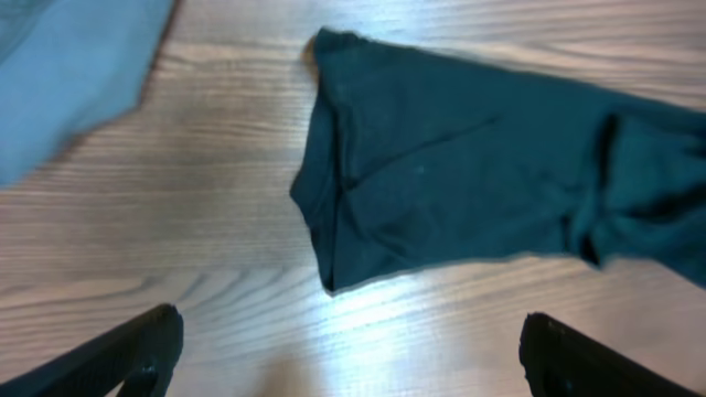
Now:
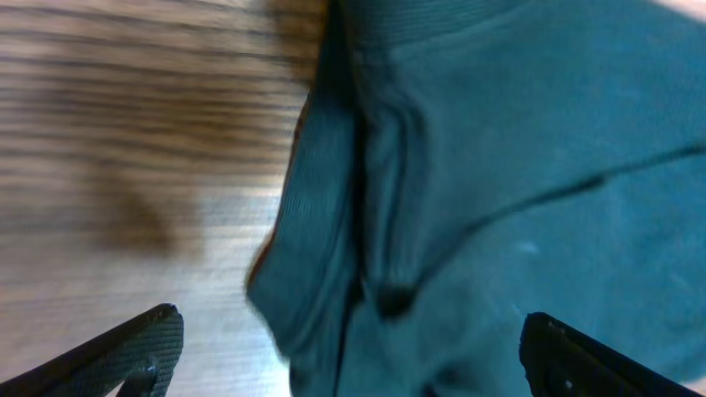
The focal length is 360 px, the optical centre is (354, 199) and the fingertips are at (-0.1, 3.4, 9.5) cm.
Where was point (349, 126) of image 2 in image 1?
[332, 114]
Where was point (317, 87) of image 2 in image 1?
[318, 98]
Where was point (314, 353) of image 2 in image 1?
[322, 219]
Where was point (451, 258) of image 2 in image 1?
[379, 170]
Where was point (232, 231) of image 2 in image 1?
[283, 163]
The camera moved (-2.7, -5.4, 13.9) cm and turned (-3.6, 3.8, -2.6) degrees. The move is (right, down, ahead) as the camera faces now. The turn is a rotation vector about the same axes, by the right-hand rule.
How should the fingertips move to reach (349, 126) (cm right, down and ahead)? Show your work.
Match in image 1: (332, 114)
Lens distortion: small
With the camera's turn undone = (332, 114) rotated by (3.6, -3.8, 2.6) degrees = (312, 88)
Shift in y = 88 - 126 = -38 px
Pixels from centre = 88 - 199 = -111 px
Depth = (focal length * move down - pixels from centre * move ahead) / shift = (360 * (-5.4) - (-111) * 13.9) / (-38) = (-1944 - (-1542.9)) / (-38) = -401.1 / (-38) = 10.6 cm
Right of the camera = (x - centre x) * depth / focal length = (349 - 354) * 10.6 / 360 = -0.1 cm
Down from the camera = (y - centre y) * depth / focal length = (126 - 199) * 10.6 / 360 = -2.1 cm
Offset = (right, down, depth) - fingertips = (-0.1, -2.1, 10.6) - (-0.1, 3.4, 9.5) = (0.0, -5.5, 1.1) cm
Would closing now pinch that exact spot? no
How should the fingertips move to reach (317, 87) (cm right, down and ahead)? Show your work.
Match in image 1: (318, 98)
Lens distortion: small, but the point shifts too little to triangulate reliably
Depth: about 10.2 cm
Right of the camera = (x - centre x) * depth / focal length = (317 - 354) * 10.2 / 360 = -1.0 cm
Down from the camera = (y - centre y) * depth / focal length = (87 - 199) * 10.2 / 360 = -3.2 cm
Offset = (right, down, depth) - fingertips = (-1.0, -3.2, 10.2) - (-0.1, 3.4, 9.5) = (-0.9, -6.6, 0.7) cm
Would closing now pinch that exact spot? no
